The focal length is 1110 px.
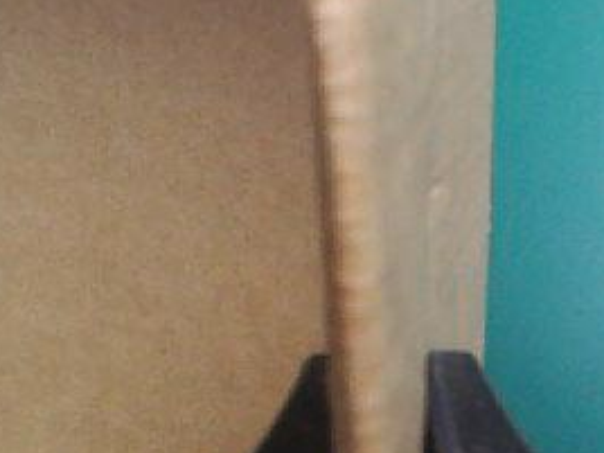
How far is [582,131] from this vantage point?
394 millimetres

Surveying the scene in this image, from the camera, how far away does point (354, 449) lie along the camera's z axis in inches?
3.52

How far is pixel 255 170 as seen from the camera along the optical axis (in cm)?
19.0

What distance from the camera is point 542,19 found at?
1.358 feet

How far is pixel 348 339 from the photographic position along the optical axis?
0.285 feet

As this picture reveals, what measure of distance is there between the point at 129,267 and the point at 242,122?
0.03m

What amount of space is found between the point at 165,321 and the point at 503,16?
0.26 meters

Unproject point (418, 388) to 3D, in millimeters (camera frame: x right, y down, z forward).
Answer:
(10, 14, 99)

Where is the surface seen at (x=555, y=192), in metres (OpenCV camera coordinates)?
(0.090, -0.012, 0.392)

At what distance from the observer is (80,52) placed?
0.620 feet

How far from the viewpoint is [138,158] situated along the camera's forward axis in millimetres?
192

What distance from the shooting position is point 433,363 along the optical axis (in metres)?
0.11

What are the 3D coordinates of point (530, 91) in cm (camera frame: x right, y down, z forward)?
(8.5, -5.0, 40.7)

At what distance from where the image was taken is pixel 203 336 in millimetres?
198
